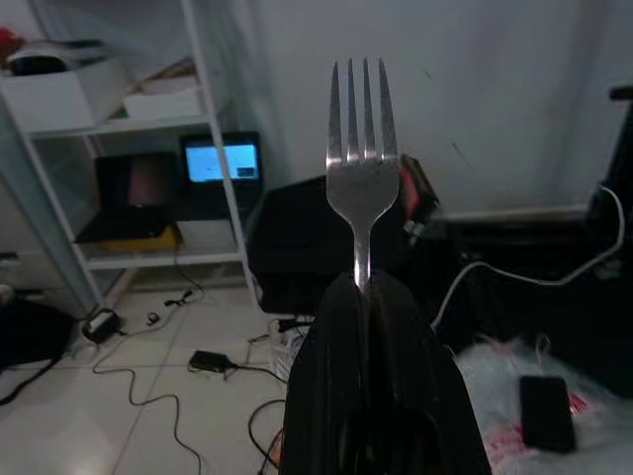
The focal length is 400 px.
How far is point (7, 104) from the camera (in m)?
1.059
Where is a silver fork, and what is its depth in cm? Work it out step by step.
Location: (361, 180)
Edges: (326, 178), (398, 178)
Size in the image = 398 − 326 = 72 px
Real size ≈ 2.1 cm
Distance = focal length × real size ÷ size in the image = 400 × 2.1 ÷ 72 = 11.7 cm
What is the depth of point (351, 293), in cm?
8.9
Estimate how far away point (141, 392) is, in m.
1.078
